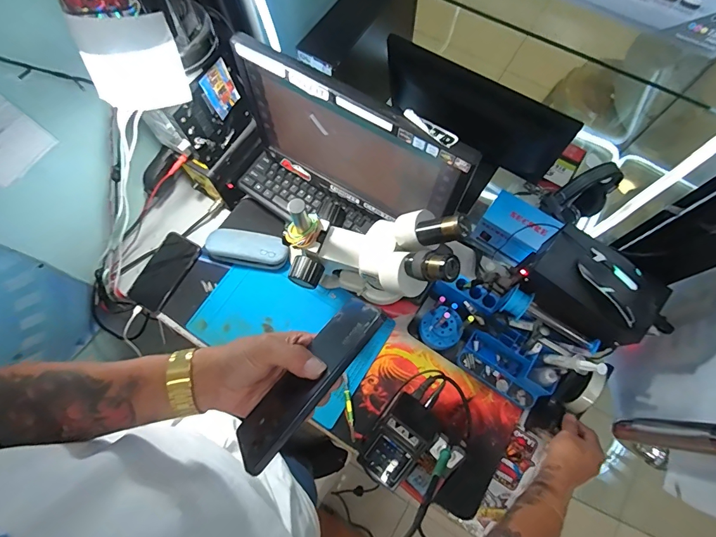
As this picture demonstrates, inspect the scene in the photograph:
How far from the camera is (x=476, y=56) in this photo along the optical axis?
177.0cm

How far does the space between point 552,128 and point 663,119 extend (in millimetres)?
585

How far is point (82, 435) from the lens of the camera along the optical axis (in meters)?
0.340

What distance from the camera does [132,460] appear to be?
0.337 meters

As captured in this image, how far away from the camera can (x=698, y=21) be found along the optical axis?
0.447 meters

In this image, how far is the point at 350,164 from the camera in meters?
0.814

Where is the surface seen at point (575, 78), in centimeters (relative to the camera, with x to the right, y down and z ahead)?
(71.1, -62.4, 128.5)

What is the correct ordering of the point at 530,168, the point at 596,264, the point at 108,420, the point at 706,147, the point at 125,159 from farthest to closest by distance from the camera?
the point at 530,168 > the point at 125,159 > the point at 596,264 > the point at 706,147 > the point at 108,420

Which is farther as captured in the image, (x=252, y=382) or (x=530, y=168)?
(x=530, y=168)

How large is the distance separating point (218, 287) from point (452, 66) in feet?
2.147

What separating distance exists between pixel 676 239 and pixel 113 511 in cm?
64.3

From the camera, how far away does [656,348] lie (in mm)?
644

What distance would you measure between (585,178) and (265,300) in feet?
2.397

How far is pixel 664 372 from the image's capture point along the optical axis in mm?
601

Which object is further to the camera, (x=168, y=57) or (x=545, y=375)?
(x=545, y=375)

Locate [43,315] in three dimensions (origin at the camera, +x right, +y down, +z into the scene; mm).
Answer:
(-590, 87, 736)

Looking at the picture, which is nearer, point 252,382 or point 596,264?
point 252,382

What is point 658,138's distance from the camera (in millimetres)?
1141

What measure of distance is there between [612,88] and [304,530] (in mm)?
1447

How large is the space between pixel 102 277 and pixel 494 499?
814 mm

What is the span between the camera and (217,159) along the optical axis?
711mm

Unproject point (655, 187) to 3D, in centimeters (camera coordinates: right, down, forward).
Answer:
(40.8, -11.1, 53.8)

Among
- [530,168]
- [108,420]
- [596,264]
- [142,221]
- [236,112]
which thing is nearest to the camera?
[108,420]
